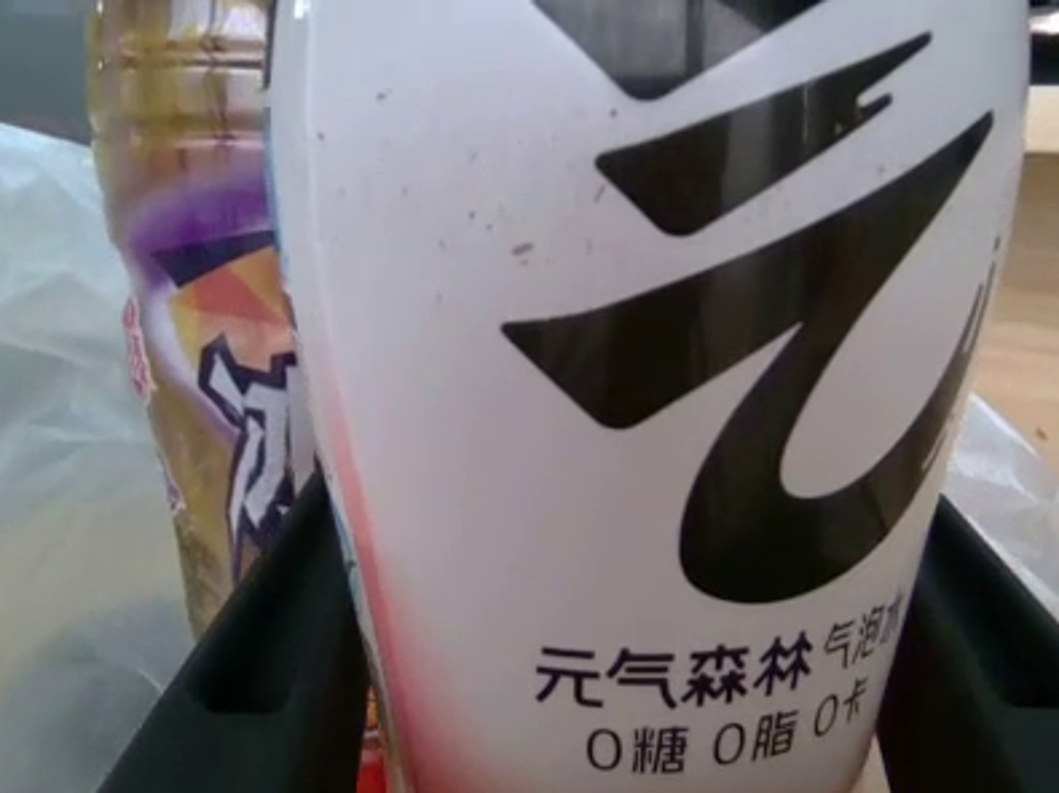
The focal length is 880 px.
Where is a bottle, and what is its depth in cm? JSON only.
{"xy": [647, 204], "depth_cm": 5.9}
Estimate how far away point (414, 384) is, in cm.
6.7
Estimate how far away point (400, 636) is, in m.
0.081
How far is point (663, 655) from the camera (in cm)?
7.6
